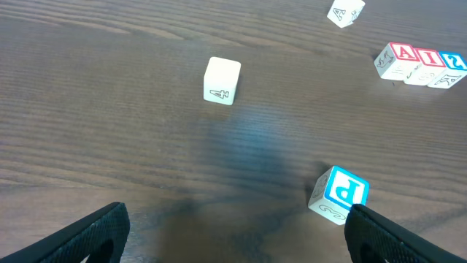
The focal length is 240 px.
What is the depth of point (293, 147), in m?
0.219
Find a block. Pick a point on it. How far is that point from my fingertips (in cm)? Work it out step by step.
Where the fingertips would meet: pixel (232, 215), depth ≈ 9.5 cm
Block: pixel (341, 189), depth ≈ 17.1 cm
Forward = object depth − fingertip depth = 17.1 − 9.5 = 7.6 cm
Right of the fingertips ≈ 7.8 cm
Down from the fingertips ≈ 0.8 cm
Total distance = √(forward² + right² + down²) = √(7.6² + 7.8² + 0.8²) = 10.9 cm
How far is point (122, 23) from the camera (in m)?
0.276
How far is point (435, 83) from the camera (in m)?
0.284
